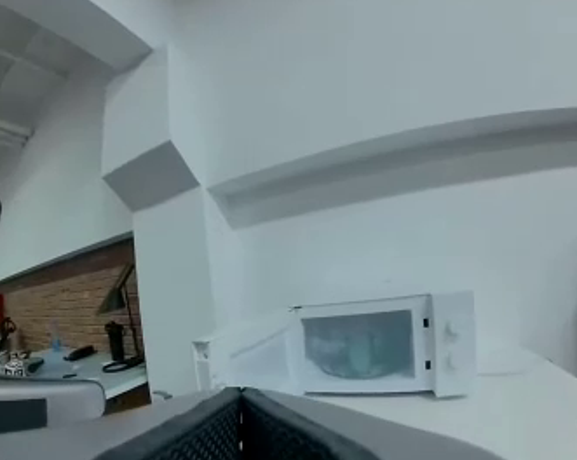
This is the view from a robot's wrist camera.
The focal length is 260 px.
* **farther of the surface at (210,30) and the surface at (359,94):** surface at (210,30)
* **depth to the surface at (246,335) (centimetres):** 45.9
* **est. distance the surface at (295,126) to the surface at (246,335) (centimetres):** 69.8
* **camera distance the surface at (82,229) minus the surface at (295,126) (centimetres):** 37.6
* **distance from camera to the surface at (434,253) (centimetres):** 84.0
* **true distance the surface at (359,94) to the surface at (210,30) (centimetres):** 81.3
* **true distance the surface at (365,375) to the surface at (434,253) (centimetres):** 46.6
